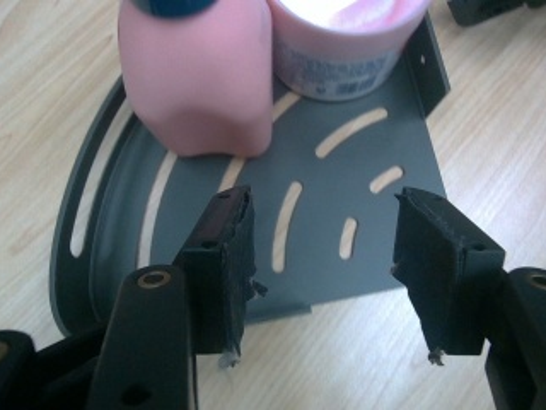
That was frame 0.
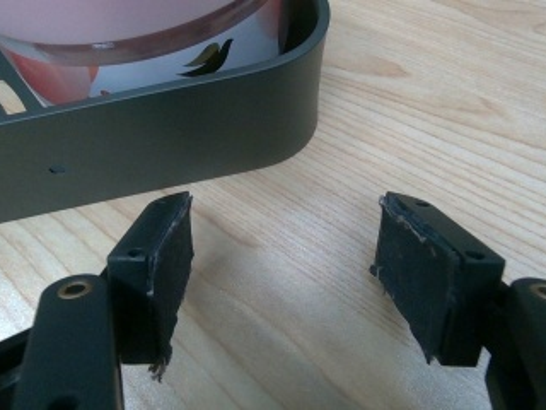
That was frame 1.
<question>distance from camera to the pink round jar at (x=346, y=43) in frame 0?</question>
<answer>Around 17.9 centimeters.</answer>
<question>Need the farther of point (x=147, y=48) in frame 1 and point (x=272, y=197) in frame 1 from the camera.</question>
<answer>Point (x=272, y=197) in frame 1.</answer>
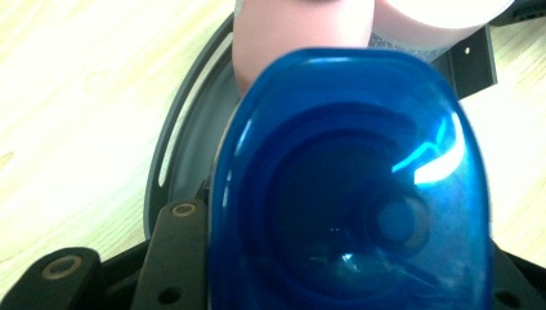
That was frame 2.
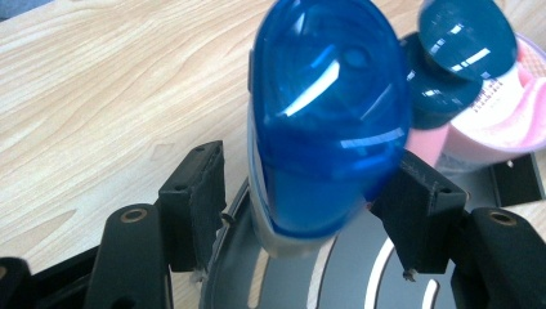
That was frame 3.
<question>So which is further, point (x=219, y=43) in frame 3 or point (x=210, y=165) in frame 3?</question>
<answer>Point (x=219, y=43) in frame 3.</answer>
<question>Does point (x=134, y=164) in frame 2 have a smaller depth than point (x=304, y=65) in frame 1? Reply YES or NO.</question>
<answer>NO.</answer>
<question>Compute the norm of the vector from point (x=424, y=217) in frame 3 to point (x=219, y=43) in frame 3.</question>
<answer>Around 23.8 centimeters.</answer>
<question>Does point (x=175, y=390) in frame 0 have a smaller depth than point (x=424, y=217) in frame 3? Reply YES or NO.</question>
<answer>YES.</answer>
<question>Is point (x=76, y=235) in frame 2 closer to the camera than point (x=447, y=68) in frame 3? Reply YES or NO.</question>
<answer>NO.</answer>
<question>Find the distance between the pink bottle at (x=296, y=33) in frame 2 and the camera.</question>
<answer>Around 9.0 centimeters.</answer>
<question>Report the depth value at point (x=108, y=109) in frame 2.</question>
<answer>Around 20.1 centimeters.</answer>
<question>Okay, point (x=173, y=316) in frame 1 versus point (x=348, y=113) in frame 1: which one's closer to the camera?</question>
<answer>Point (x=173, y=316) in frame 1.</answer>
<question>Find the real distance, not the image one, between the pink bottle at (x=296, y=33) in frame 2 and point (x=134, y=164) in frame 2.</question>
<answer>Around 15.8 centimeters.</answer>
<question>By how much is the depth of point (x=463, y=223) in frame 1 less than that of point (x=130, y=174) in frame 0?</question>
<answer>11.6 centimeters.</answer>
